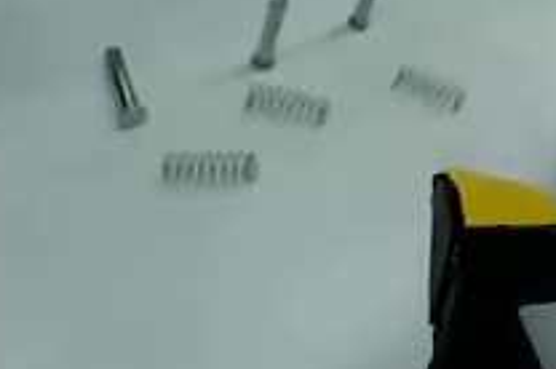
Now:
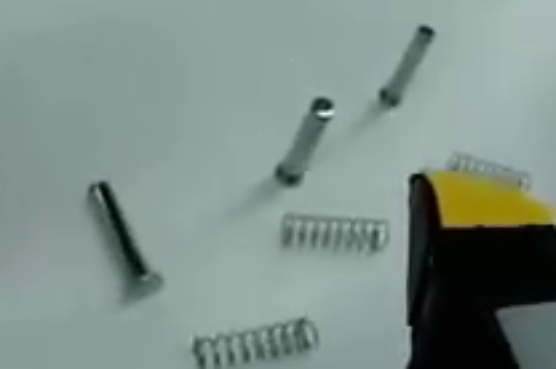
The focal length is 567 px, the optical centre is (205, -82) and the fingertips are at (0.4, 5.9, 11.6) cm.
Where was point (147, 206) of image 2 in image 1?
[144, 68]
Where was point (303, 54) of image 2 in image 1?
out of view
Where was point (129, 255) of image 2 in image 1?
[124, 96]
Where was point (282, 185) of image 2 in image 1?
[254, 70]
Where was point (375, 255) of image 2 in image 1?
[321, 126]
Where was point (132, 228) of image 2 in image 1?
[132, 81]
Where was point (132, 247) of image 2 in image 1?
[127, 91]
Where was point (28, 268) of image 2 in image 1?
[45, 112]
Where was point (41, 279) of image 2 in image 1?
[55, 117]
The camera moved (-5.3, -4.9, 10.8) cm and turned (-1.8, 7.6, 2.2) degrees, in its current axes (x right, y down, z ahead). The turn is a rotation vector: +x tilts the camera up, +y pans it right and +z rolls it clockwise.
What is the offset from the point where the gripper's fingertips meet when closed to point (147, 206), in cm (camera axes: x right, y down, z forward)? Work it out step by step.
In image 1: (144, 68)
Lens distortion: too large to triangulate
Estimated depth ≈ 24.7 cm
Right of the camera ≈ -2.8 cm
Down from the camera ≈ 13.8 cm
Offset = (right, down, depth) - fingertips = (-2.8, 13.8, 24.7) - (0.4, 5.9, 11.6) = (-3.2, 7.9, 13.1) cm
Between the fingers? no
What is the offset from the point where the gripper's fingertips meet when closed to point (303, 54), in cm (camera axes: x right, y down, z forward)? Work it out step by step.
In image 1: out of view, so can't triangulate
Estimated depth ≈ 35.6 cm
Right of the camera ≈ 6.4 cm
Down from the camera ≈ 8.8 cm
Offset = (right, down, depth) - fingertips = (6.4, 8.8, 35.6) - (0.4, 5.9, 11.6) = (6.0, 2.9, 24.0) cm
Between the fingers? no
